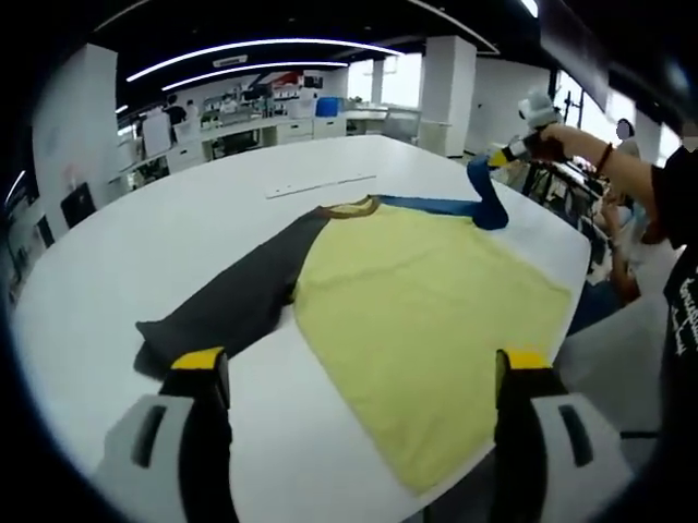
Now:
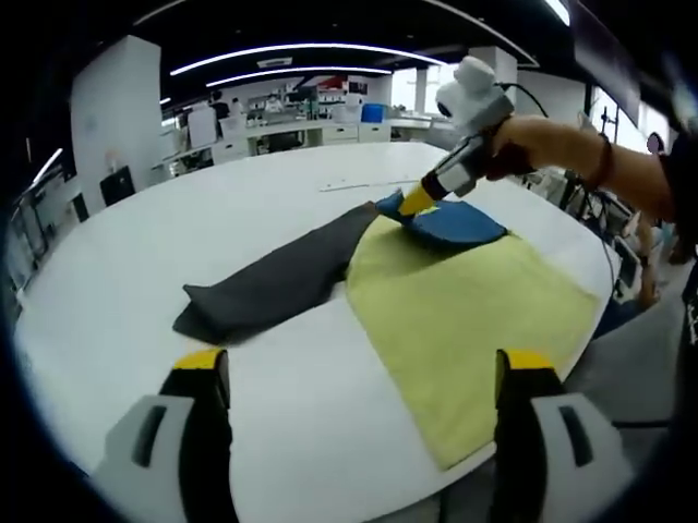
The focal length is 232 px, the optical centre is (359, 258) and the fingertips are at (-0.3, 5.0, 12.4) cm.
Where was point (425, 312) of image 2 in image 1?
[383, 327]
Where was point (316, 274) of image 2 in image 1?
[265, 295]
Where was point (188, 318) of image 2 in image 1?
[145, 358]
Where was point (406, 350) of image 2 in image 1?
[363, 373]
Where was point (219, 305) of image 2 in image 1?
[173, 342]
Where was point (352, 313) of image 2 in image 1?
[303, 339]
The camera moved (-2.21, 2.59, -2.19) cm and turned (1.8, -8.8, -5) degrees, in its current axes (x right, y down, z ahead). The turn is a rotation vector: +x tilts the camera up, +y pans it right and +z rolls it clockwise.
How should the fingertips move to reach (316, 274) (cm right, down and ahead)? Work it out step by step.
Match in image 1: (265, 295)
Lens distortion: too large to triangulate
Depth ≈ 30.1 cm
Right of the camera = (x − centre x) × depth / focal length = (316 − 359) × 30.1 / 232 = -5.6 cm
Down from the camera = (y − centre y) × depth / focal length = (274 − 258) × 30.1 / 232 = 2.1 cm
Offset = (right, down, depth) − fingertips = (-5.6, 2.1, 30.1) − (-0.3, 5.0, 12.4) = (-5.3, -2.9, 17.7) cm
Between the fingers? no
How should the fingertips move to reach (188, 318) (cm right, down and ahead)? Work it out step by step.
Match in image 1: (145, 358)
Lens distortion: too large to triangulate
Depth ≈ 22.8 cm
Right of the camera ≈ -21.9 cm
Down from the camera ≈ 7.8 cm
Offset = (right, down, depth) − fingertips = (-21.9, 7.8, 22.8) − (-0.3, 5.0, 12.4) = (-21.6, 2.8, 10.4) cm
Between the fingers? no
